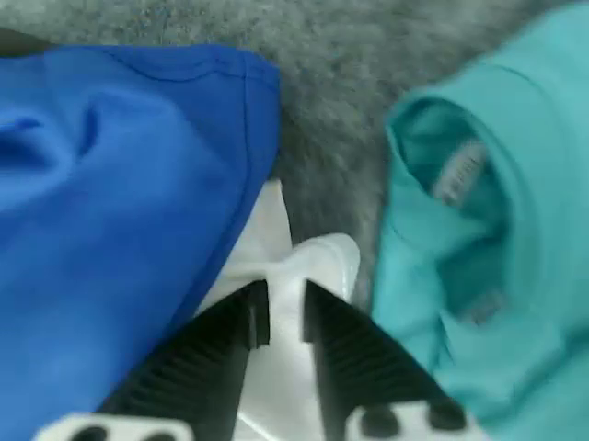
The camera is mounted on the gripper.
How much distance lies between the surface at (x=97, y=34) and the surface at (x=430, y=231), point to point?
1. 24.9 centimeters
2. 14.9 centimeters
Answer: 2. 14.9 centimeters
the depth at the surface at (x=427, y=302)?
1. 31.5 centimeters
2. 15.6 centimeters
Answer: 2. 15.6 centimeters
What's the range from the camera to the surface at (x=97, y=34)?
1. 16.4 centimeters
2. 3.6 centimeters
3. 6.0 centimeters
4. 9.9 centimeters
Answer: 1. 16.4 centimeters
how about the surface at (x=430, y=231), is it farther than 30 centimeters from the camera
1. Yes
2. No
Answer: 2. No
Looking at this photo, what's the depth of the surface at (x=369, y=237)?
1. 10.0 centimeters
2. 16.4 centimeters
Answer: 2. 16.4 centimeters
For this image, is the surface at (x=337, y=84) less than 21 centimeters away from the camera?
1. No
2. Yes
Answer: 2. Yes
